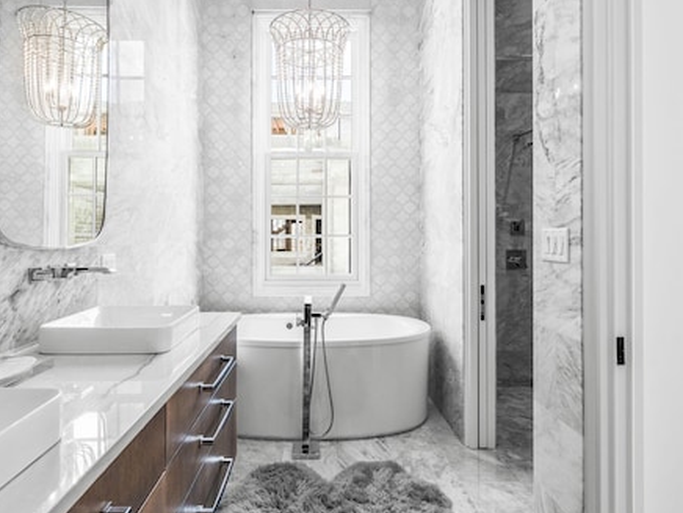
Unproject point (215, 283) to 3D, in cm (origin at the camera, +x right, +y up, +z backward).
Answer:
(-92, -19, -392)

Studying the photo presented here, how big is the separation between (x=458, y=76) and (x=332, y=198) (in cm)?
143

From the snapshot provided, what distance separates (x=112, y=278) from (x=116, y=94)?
2.61ft

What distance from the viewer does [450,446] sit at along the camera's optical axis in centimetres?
292

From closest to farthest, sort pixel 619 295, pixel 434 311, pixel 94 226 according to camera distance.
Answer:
pixel 619 295 → pixel 94 226 → pixel 434 311

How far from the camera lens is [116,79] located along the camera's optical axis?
230 cm

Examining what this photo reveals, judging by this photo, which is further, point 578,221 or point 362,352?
point 362,352

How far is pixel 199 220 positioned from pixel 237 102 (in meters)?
0.91

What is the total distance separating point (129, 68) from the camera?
2.44 metres

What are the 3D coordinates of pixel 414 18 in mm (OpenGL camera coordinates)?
(530, 1748, -3936)

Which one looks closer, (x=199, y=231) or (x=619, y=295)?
(x=619, y=295)

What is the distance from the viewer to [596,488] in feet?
4.79

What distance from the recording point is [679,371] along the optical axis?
1428 mm

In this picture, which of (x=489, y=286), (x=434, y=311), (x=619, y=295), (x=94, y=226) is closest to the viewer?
(x=619, y=295)

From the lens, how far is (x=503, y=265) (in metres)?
3.94

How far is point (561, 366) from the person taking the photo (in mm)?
1684

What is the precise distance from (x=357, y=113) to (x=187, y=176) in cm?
135

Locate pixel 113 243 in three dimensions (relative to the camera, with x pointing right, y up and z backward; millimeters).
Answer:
(-989, 55, -2307)

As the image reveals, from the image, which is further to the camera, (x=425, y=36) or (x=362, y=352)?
(x=425, y=36)

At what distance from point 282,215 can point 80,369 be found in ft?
8.83

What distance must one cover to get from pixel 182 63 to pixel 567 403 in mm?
2884

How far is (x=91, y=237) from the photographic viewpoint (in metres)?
2.03

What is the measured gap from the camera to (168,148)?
306 centimetres
